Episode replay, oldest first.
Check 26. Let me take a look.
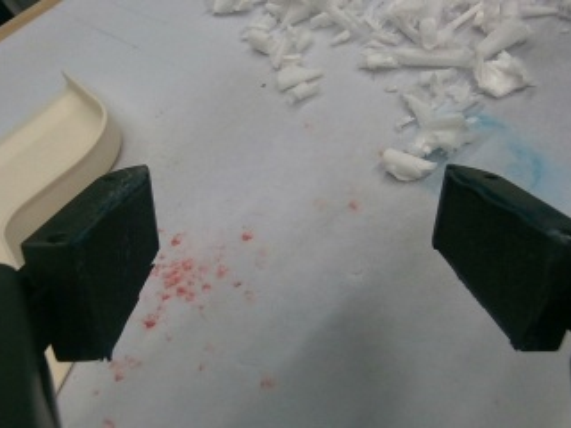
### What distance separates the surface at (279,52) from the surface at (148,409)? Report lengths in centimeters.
19.3

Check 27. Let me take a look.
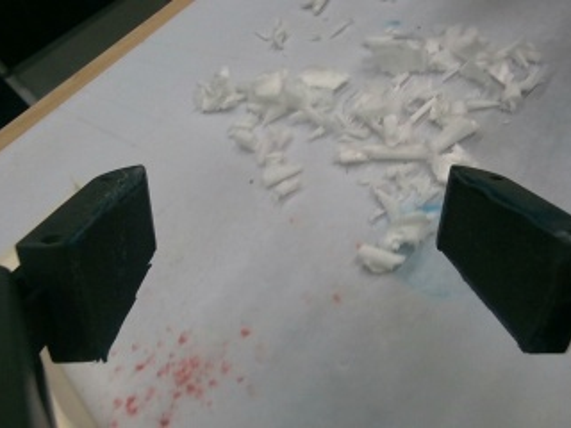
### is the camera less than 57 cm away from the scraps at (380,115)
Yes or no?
yes

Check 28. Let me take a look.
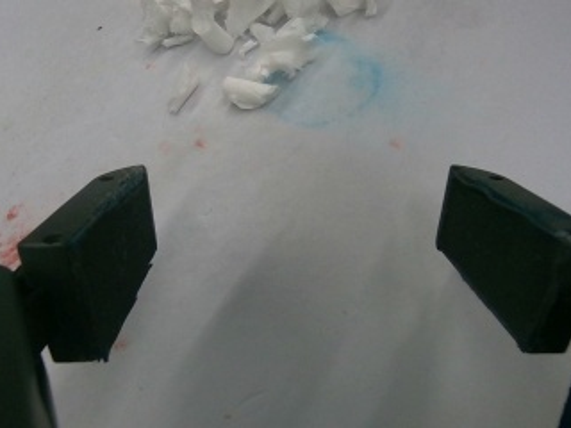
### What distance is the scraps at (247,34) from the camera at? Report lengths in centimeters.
16.7

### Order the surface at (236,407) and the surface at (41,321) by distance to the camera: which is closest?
surface at (41,321)

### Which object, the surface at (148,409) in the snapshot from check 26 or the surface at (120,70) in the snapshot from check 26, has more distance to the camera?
surface at (120,70) in the snapshot from check 26

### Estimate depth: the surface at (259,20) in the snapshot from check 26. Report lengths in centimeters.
25.4

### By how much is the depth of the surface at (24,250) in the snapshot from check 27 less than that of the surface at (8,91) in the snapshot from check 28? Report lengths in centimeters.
11.1

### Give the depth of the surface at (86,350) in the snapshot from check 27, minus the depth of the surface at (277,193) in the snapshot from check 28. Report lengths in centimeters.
-5.8

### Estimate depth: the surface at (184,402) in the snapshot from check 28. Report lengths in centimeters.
10.8

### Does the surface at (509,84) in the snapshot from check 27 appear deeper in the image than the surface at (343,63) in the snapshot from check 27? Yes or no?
no

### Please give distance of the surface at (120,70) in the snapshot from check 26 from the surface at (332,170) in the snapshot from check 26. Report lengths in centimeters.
17.8

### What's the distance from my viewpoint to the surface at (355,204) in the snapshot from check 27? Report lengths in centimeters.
20.9

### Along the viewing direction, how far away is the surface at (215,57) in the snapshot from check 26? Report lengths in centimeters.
24.2

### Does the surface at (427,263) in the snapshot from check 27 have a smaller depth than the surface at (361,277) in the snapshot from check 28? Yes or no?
no

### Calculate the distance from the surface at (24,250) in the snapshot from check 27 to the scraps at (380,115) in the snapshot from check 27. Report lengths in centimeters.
21.6

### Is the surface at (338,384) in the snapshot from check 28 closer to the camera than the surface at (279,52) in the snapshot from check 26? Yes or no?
yes

